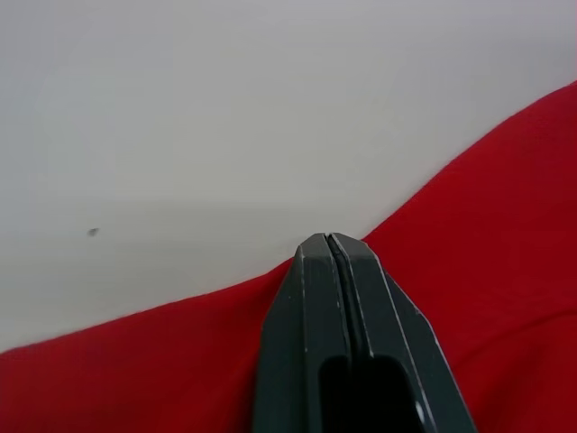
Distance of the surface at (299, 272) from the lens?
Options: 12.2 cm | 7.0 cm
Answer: 7.0 cm
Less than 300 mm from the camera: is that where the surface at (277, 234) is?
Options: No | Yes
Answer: Yes
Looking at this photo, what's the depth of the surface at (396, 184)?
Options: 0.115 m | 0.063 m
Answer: 0.115 m
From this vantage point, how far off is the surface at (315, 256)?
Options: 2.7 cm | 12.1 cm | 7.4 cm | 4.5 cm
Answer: 7.4 cm
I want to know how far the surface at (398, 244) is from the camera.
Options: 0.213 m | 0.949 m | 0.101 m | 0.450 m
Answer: 0.101 m
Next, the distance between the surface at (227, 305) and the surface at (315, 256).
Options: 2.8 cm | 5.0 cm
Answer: 2.8 cm
